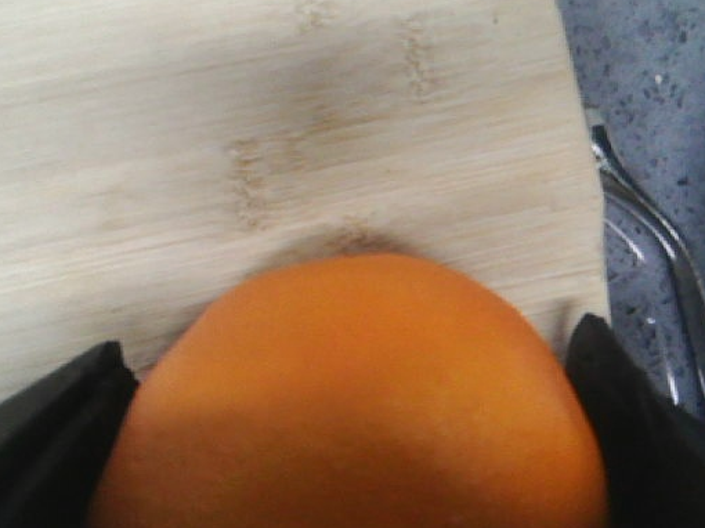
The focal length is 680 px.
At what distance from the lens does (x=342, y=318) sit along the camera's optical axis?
0.09 metres

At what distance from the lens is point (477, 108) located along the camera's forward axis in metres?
0.14

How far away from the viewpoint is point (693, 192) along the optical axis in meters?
0.15

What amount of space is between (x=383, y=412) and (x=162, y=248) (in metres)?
0.07

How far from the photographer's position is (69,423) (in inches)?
3.47

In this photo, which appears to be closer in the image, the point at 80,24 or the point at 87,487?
the point at 87,487

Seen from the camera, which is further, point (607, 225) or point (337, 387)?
point (607, 225)

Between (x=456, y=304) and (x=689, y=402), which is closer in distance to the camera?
(x=456, y=304)

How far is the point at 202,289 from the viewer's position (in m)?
0.13

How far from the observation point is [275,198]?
0.444ft

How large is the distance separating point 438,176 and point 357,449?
72 mm

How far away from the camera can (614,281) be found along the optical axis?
14.8cm

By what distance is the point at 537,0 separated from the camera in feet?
0.46

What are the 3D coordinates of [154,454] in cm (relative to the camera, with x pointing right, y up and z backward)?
(-2.4, -2.3, -8.4)

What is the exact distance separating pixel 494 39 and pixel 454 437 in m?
0.09

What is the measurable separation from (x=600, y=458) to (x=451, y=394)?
0.088 ft

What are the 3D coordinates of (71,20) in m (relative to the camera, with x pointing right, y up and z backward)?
(-0.056, 0.049, -0.136)

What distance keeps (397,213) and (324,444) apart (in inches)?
2.61

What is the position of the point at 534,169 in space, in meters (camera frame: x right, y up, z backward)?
(0.037, 0.019, -0.137)

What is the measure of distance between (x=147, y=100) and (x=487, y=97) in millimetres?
69

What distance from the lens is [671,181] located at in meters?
0.15
